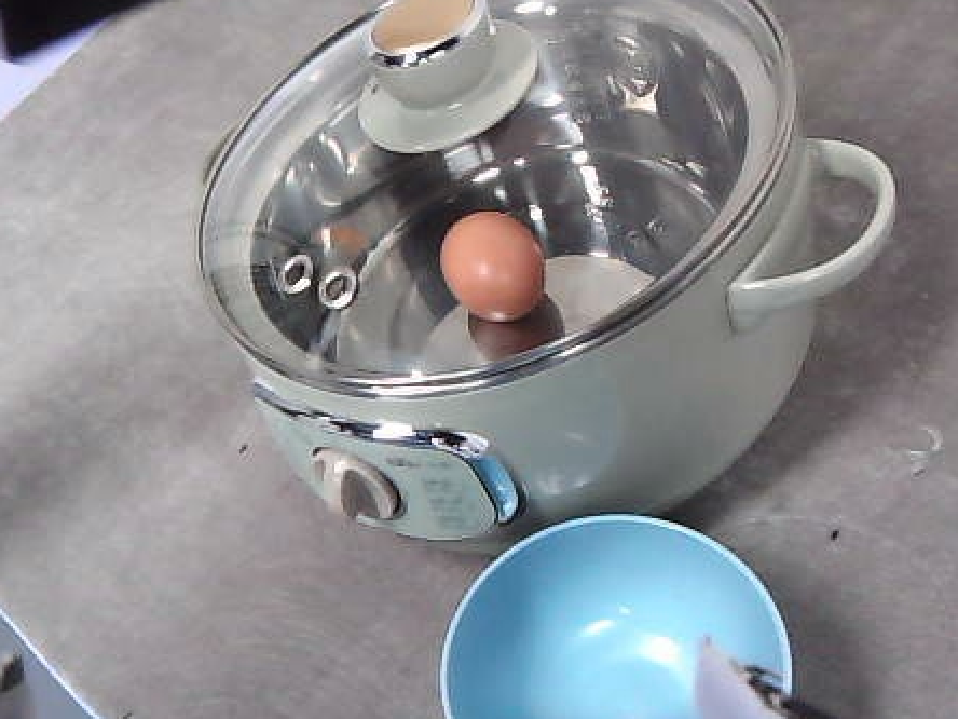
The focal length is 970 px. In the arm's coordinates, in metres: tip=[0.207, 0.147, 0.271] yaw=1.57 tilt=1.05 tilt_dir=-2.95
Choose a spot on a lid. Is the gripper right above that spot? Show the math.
Lid: at (618, 156)
Spot straight below the gripper: below the image
Gap right in the image ≈ 0.063 m
Gap up in the image ≈ 0.336 m
Image right, in the arm's axes = (cos(yaw), sin(yaw)) = (cos(1.57), sin(1.57)) = (0.001, 1.000)
Image up, in the arm's axes = (-sin(yaw), cos(yaw)) = (-1.000, 0.001)
Move = gap right × image right + gap up × image up = 0.063 × (0.001, 1.000) + 0.336 × (-1.000, 0.001) = (-0.336, 0.063) m
New position = tip + move = (0.207, 0.147) + (-0.336, 0.063) = (-0.129, 0.210) m
Length of the move = √((-0.336)² + 0.063²) = 0.342 m
Lined up (within 0.02 m)? 0.342 ≥ 0.02, so no
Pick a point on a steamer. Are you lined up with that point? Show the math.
Steamer: at (618, 413)
Spot straight below the gripper: below the image
Gap right in the image ≈ 0.042 m
Gap up in the image ≈ 0.170 m
Image right, in the arm's axes = (cos(yaw), sin(yaw)) = (cos(1.57), sin(1.57)) = (0.001, 1.000)
Image up, in the arm's axes = (-sin(yaw), cos(yaw)) = (-1.000, 0.001)
Move = gap right × image right + gap up × image up = 0.042 × (0.001, 1.000) + 0.170 × (-1.000, 0.001) = (-0.170, 0.042) m
New position = tip + move = (0.207, 0.147) + (-0.170, 0.042) = (0.037, 0.189) m
Length of the move = √((-0.170)² + 0.042²) = 0.175 m
Lined up (within 0.02 m)? 0.175 ≥ 0.02, so no
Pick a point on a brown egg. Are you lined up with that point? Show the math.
Brown egg: at (493, 264)
Spot straight below the gripper: below the image
Gap right in the image ≈ 0.002 m
Gap up in the image ≈ 0.276 m
Image right, in the arm's axes = (cos(yaw), sin(yaw)) = (cos(1.57), sin(1.57)) = (0.001, 1.000)
Image up, in the arm's axes = (-sin(yaw), cos(yaw)) = (-1.000, 0.001)
Move = gap right × image right + gap up × image up = 0.002 × (0.001, 1.000) + 0.276 × (-1.000, 0.001) = (-0.276, 0.002) m
New position = tip + move = (0.207, 0.147) + (-0.276, 0.002) = (-0.069, 0.149) m
Length of the move = √((-0.276)² + 0.002²) = 0.276 m
Lined up (within 0.02 m)? 0.276 ≥ 0.02, so no
